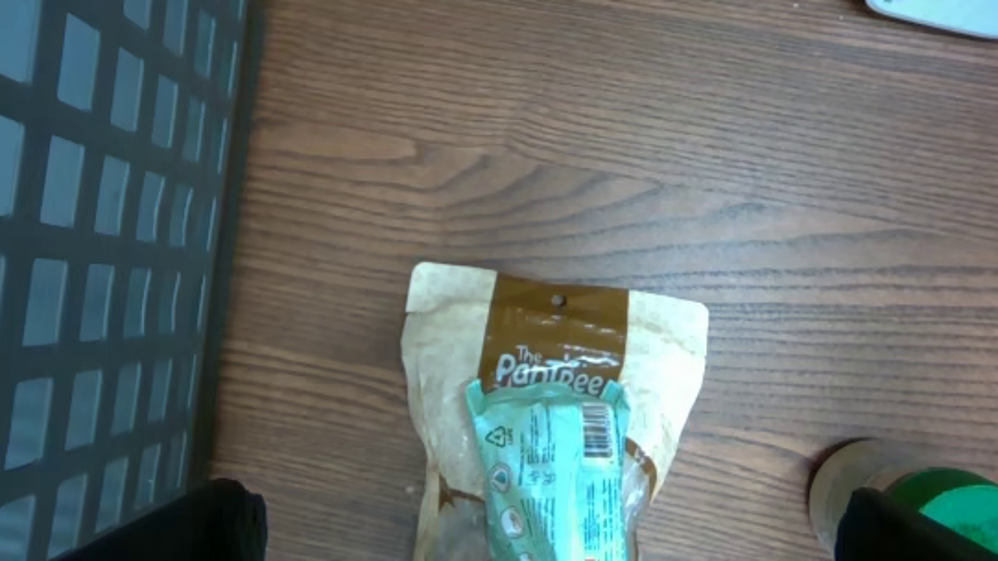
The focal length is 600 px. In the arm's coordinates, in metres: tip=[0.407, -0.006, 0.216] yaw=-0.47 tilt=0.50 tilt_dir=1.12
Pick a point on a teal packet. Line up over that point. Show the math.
Teal packet: pixel (552, 429)
Spot straight below the gripper: (544, 393)
Error right in the picture ≈ 0.004 m
Error up in the picture ≈ -0.014 m
Picture right, in the arm's axes = (cos(yaw), sin(yaw)) = (cos(-0.47), sin(-0.47)) = (0.892, -0.453)
Picture up, in the arm's axes = (-sin(yaw), cos(yaw)) = (0.453, 0.892)
Move = error right · picture right + error up · picture up = 0.004 · (0.892, -0.453) + (-0.014) · (0.453, 0.892) = (-0.003, -0.014) m
New position = tip + move = (0.407, -0.006) + (-0.003, -0.014) = (0.404, -0.020) m
Length of the move = √((-0.003)² + (-0.014)²) = 0.014 m
Lined up to begin with (within 0.02 m)? 0.014 < 0.02, so yes
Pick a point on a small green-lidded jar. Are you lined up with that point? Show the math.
Small green-lidded jar: pixel (958, 497)
Spot straight below the gripper: (544, 393)
Error right in the picture ≈ 0.159 m
Error up in the picture ≈ -0.033 m
Picture right, in the arm's axes = (cos(yaw), sin(yaw)) = (cos(-0.47), sin(-0.47)) = (0.892, -0.453)
Picture up, in the arm's axes = (-sin(yaw), cos(yaw)) = (0.453, 0.892)
Move = error right · picture right + error up · picture up = 0.159 · (0.892, -0.453) + (-0.033) · (0.453, 0.892) = (0.127, -0.101) m
New position = tip + move = (0.407, -0.006) + (0.127, -0.101) = (0.534, -0.107) m
Length of the move = √(0.127² + (-0.101)²) = 0.162 m
Lined up (within 0.02 m)? 0.162 ≥ 0.02, so no
